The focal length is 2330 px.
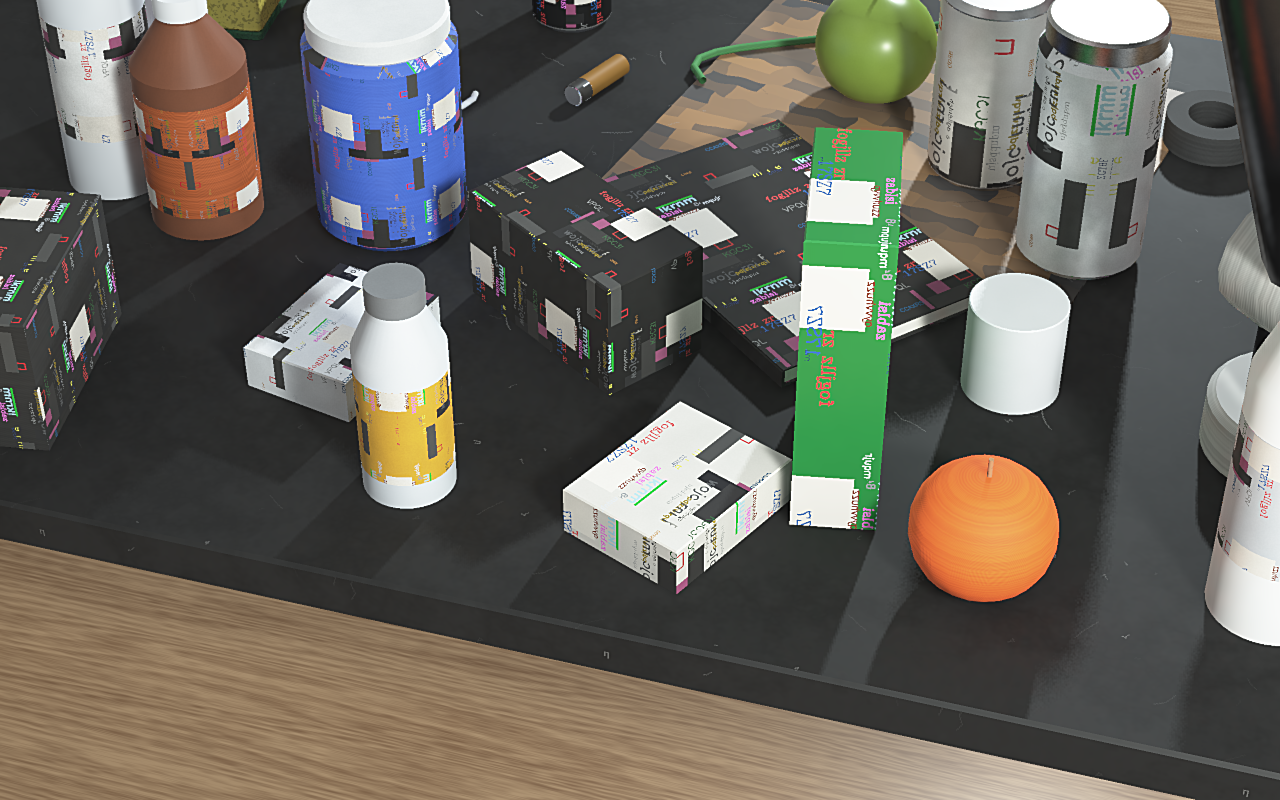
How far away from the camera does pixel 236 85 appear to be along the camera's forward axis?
1316 mm

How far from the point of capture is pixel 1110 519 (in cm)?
116.7

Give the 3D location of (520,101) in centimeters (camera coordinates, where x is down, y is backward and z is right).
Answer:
(-19.0, -148.2, -7.6)

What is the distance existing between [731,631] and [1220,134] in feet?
1.67

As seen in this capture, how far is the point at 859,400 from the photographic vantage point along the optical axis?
3.643 feet

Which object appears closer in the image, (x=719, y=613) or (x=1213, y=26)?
(x=719, y=613)

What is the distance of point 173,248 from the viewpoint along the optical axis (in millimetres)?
1355

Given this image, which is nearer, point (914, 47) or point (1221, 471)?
point (1221, 471)

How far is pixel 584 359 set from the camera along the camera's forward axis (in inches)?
49.21

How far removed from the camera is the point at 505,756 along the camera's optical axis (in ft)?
6.27

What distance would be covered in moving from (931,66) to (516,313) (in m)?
0.34

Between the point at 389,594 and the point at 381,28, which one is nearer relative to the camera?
the point at 389,594

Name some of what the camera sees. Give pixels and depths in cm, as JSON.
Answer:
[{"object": "jar", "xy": [384, 120], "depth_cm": 129.0}, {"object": "box", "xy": [677, 496], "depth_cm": 113.9}]

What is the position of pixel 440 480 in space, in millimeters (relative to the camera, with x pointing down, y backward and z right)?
(41, -1173, -100)

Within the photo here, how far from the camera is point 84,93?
1.35m

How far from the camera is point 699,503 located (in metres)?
1.14

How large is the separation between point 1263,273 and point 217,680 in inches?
43.98

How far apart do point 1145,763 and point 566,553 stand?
0.968 ft
